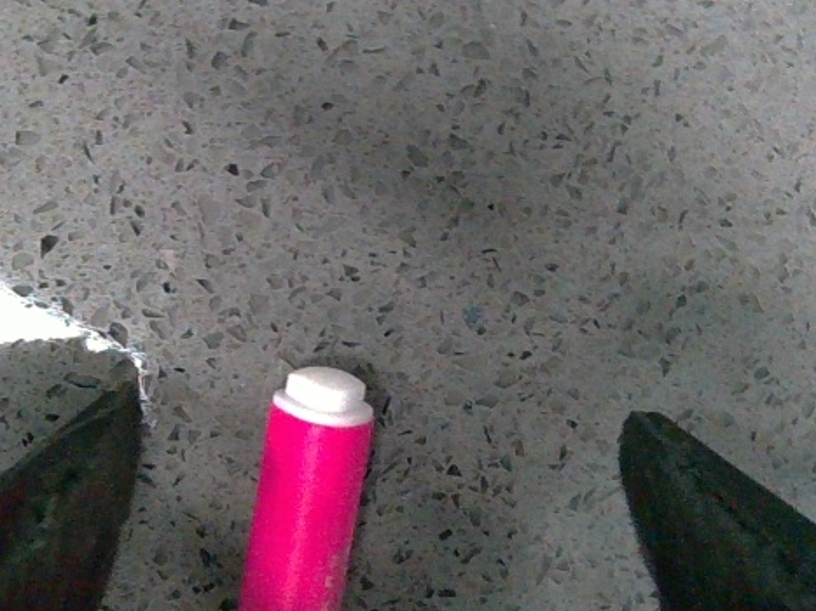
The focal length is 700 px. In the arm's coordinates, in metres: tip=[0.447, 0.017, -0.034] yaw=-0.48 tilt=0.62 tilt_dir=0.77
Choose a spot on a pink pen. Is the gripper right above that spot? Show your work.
Pink pen: at (304, 533)
Where the gripper would land: (381, 426)
Error right in the picture ≈ -0.011 m
Error up in the picture ≈ -0.014 m
Picture right, in the arm's axes = (cos(yaw), sin(yaw)) = (cos(-0.48), sin(-0.48)) = (0.887, -0.462)
Picture up, in the arm's axes = (-sin(yaw), cos(yaw)) = (0.462, 0.887)
Move = error right × picture right + error up × picture up = -0.011 × (0.887, -0.462) + (-0.014) × (0.462, 0.887) = (-0.016, -0.007) m
New position = tip + move = (0.447, 0.017) + (-0.016, -0.007) = (0.431, 0.010) m
Distance to move = √((-0.016)² + (-0.007)²) = 0.017 m
Lined up (within 0.02 m)? 0.017 < 0.02, so yes
